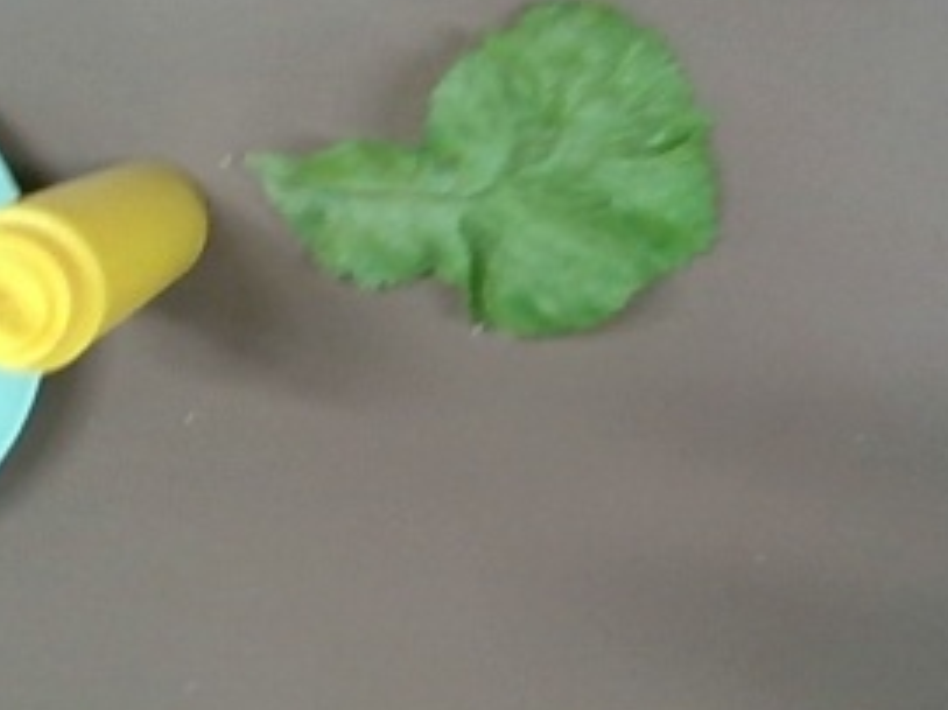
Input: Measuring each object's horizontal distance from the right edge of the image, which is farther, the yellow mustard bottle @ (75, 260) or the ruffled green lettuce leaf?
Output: the yellow mustard bottle
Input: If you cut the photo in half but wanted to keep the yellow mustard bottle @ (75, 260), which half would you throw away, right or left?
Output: right
